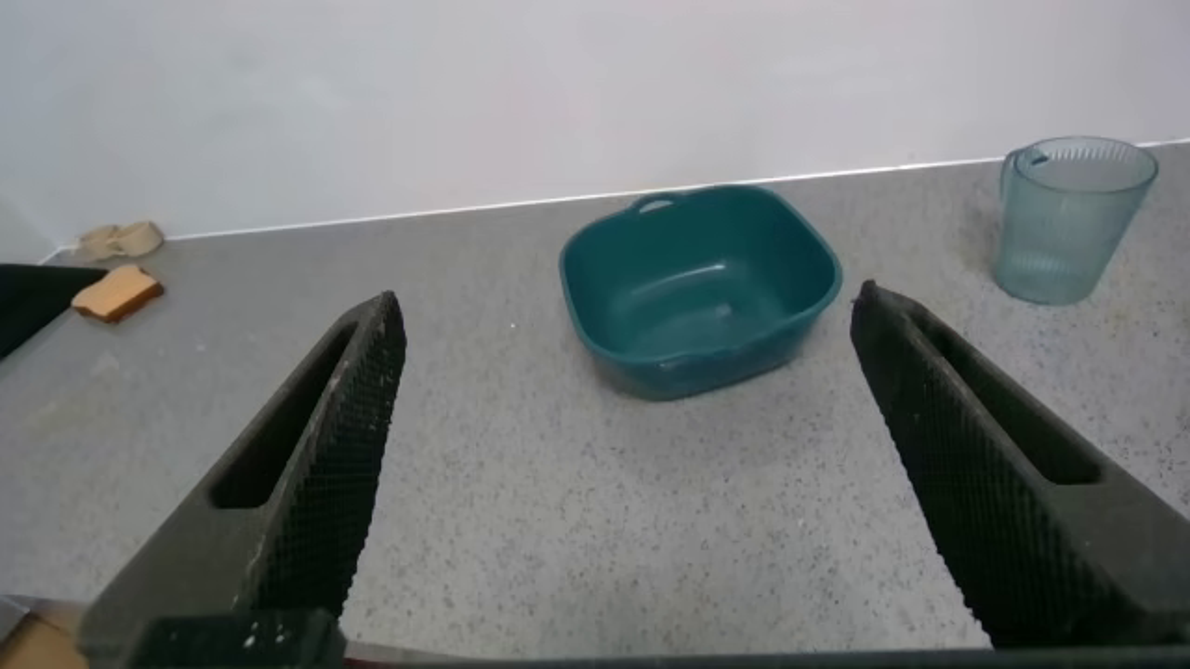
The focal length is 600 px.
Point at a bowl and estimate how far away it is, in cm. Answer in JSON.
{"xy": [700, 275], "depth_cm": 59.5}
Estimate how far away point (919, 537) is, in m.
0.372
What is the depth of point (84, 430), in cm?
65.6
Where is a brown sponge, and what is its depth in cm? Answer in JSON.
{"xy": [125, 288], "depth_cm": 82.6}
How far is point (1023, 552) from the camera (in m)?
0.075
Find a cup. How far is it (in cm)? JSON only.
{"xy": [1097, 201], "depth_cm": 41.0}
